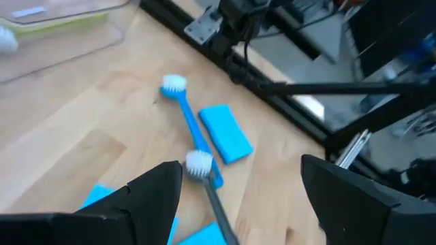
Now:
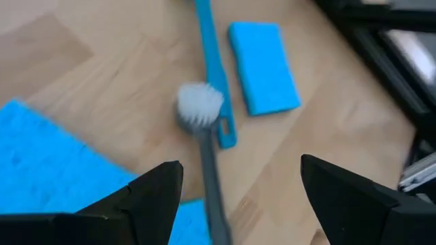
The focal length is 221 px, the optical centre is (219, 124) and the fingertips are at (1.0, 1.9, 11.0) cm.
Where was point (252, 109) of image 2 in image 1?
[226, 159]
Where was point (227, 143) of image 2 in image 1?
[218, 184]
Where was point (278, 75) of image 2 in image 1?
[236, 135]
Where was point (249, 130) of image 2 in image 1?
[227, 173]
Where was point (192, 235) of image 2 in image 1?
out of view
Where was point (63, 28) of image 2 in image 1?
[105, 135]
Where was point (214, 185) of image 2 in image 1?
[221, 210]
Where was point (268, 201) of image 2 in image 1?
[252, 216]
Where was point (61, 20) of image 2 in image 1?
[103, 130]
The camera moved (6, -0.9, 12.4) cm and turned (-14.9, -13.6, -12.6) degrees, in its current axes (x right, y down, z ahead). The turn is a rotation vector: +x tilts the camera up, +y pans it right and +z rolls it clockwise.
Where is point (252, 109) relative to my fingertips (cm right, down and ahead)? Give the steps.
In image 1: (226, 159)
Lens distortion: small
Without the rotation = (226, 159) rotated by (14.9, 13.6, 12.6) degrees = (278, 108)
Shift in x = 278 - 252 = 26 px
Pixels from centre = 278 - 219 = 59 px
Depth = (focal length * move right - pixels from centre * move ahead) / shift = (221 * 6 - 59 * 12.4) / 26 = (1326 - 731.6) / 26 = 594.4 / 26 = 22.9 cm
Right of the camera = (x - centre x) * depth / focal length = (252 - 219) * 22.9 / 221 = 3.4 cm
Down from the camera = (y - centre y) * depth / focal length = (109 - 124) * 22.9 / 221 = -1.6 cm
Offset = (right, down, depth) - fingertips = (3.4, -1.6, 22.9) - (1.0, 1.9, 11.0) = (2.4, -3.5, 11.9) cm
Would the fingertips close on that exact spot? no
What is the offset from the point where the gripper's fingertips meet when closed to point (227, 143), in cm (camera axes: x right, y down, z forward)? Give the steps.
In image 1: (218, 184)
Lens distortion: small
Without the rotation = (218, 184) rotated by (14.9, 13.6, 12.6) degrees = (264, 130)
Shift in x = 264 - 227 = 37 px
Pixels from centre = 264 - 219 = 45 px
Depth = (focal length * move right - pixels from centre * move ahead) / shift = (221 * 6 - 45 * 12.4) / 37 = (1326 - 558) / 37 = 768 / 37 = 20.8 cm
Right of the camera = (x - centre x) * depth / focal length = (227 - 219) * 20.8 / 221 = 0.8 cm
Down from the camera = (y - centre y) * depth / focal length = (143 - 124) * 20.8 / 221 = 1.8 cm
Offset = (right, down, depth) - fingertips = (0.8, 1.8, 20.8) - (1.0, 1.9, 11.0) = (-0.2, -0.1, 9.8) cm
Would the fingertips close on that exact spot? no
